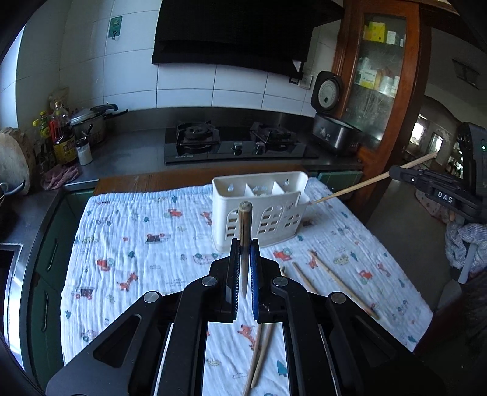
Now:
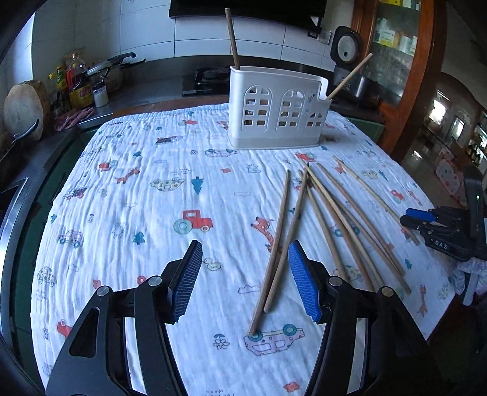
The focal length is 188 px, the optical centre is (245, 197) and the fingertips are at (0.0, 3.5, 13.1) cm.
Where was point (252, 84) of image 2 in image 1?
[233, 207]
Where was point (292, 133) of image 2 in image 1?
[270, 235]
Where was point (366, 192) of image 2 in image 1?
[334, 283]
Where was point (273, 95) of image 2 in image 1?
[253, 213]
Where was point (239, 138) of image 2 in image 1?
[222, 246]
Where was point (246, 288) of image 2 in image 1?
[238, 375]
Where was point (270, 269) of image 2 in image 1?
[253, 363]
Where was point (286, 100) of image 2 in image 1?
[266, 214]
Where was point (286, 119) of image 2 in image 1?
[265, 228]
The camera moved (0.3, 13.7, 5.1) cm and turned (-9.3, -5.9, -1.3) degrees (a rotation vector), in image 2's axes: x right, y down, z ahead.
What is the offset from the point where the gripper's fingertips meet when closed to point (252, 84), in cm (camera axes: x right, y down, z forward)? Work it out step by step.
Same point in image 1: (233, 207)
Lens distortion: too large to triangulate
Estimated depth: about 24.6 cm
Right of the camera: about 1.0 cm
Down from the camera: about -16.9 cm
From the fingertips = (right, down, depth) - fingertips = (1.0, -16.9, 24.6) - (0.0, 3.5, 13.1) = (1.0, -20.4, 11.5) cm
If I closed now, would that point be between the fingertips? no
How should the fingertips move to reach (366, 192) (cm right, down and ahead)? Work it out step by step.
Same point in image 1: (334, 283)
Lens distortion: too large to triangulate
Estimated depth: about 28.3 cm
Right of the camera: about 21.3 cm
Down from the camera: about -0.8 cm
From the fingertips = (right, down, depth) - fingertips = (21.3, -0.8, 28.3) - (0.0, 3.5, 13.1) = (21.3, -4.3, 15.2) cm
If I closed now, would that point be between the fingertips? no
